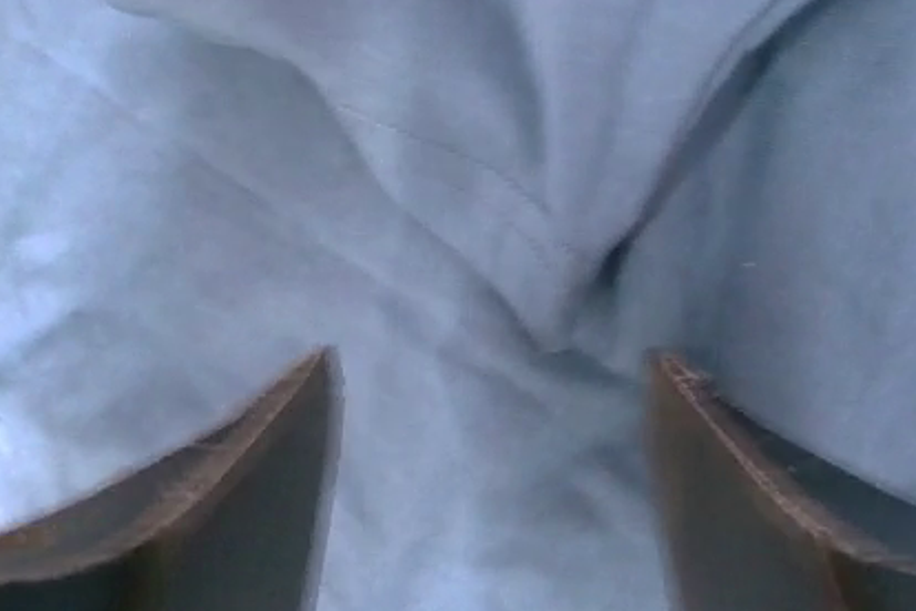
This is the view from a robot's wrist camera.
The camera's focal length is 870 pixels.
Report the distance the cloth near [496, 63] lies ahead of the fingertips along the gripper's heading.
approximately 0.052 meters
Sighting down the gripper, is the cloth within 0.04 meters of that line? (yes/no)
yes
